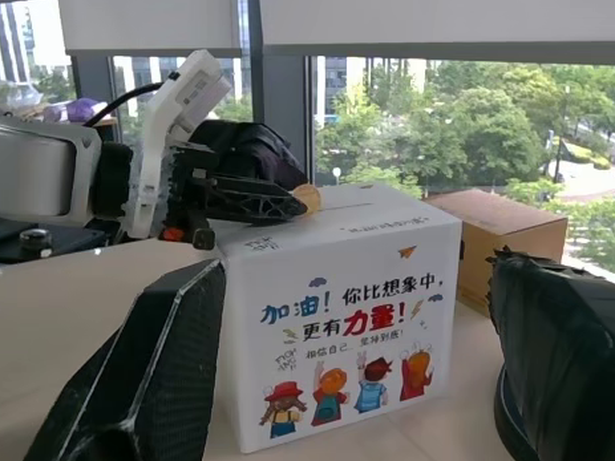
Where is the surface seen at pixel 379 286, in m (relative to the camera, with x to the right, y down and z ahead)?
(0.048, 0.037, 0.353)

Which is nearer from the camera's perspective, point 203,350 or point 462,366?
point 203,350

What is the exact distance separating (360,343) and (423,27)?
0.494m

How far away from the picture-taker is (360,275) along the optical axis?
0.347 metres

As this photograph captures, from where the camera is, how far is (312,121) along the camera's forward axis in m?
1.049

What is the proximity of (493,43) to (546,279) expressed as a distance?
595 mm

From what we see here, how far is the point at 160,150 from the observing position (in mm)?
298

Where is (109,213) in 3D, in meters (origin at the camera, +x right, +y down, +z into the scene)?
(-0.120, -0.010, 0.317)

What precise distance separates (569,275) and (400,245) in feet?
0.892

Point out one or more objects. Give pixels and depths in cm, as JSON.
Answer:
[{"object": "white box", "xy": [342, 311], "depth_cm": 34.8}]

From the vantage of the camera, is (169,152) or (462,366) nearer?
(169,152)

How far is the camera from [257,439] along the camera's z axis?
0.353m

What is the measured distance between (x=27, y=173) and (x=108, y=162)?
4.4cm

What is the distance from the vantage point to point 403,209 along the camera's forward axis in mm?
390

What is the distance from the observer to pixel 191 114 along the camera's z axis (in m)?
0.312

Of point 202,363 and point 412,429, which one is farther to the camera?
point 412,429

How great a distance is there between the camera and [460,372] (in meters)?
0.428

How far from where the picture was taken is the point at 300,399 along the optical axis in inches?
13.98
